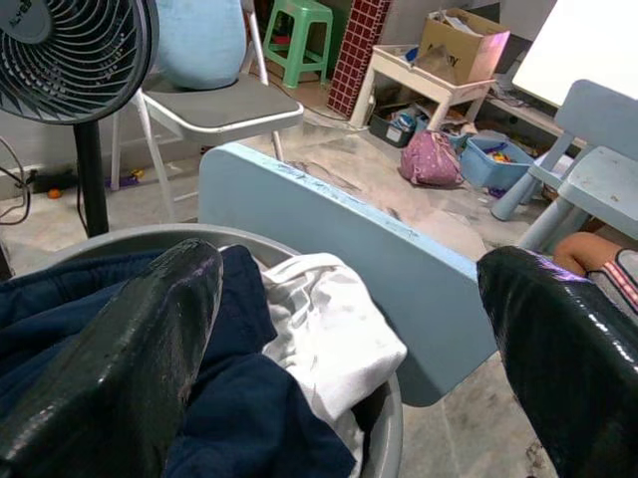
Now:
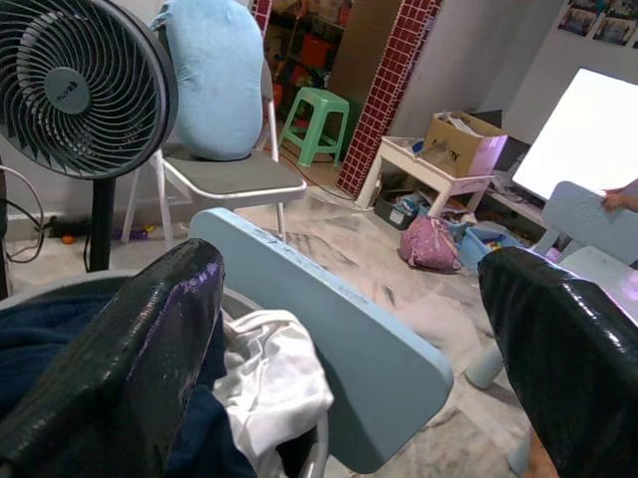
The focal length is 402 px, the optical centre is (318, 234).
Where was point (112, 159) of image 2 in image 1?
[92, 97]
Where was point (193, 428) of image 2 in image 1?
[272, 409]
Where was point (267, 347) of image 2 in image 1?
[314, 295]
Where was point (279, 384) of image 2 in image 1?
[339, 338]
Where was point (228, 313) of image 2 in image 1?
[262, 262]
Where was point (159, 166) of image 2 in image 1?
[141, 102]
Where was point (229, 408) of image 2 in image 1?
[290, 371]
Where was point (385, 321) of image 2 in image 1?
[440, 254]
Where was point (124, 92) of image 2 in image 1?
[91, 10]
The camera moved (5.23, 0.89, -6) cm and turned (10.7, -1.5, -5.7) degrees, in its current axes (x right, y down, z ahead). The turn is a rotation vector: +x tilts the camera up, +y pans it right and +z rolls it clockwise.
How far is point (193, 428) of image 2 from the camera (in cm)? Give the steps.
Same point in image 1: (272, 409)
Lens distortion: small
Corrected for the turn = (272, 409) rotated by (-10.7, 1.5, 5.7) degrees = (255, 501)
Shift in y = 501 - 428 = 73 px
Pixels from centre = 501 - 234 = 267 px
Depth = (focal length · move down - pixels from centre · move ahead) / shift = (402 · 0.89 - 267 · (-6)) / 73 = (357.78 - (-1602)) / 73 = 1959.78 / 73 = 26.8 cm
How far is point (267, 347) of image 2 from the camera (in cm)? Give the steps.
Same point in image 1: (314, 295)
Lens distortion: small
Corrected for the turn = (314, 295) rotated by (-10.7, 1.5, 5.7) degrees = (314, 375)
Shift in x = 314 - 267 = 47 px
Pixels from centre = 314 - 318 = -4 px
Depth = (focal length · move right - pixels from centre · move ahead) / shift = (402 · 5.23 - (-4) · (-6)) / 47 = (2102.46 - 24) / 47 = 2078.46 / 47 = 44.2 cm
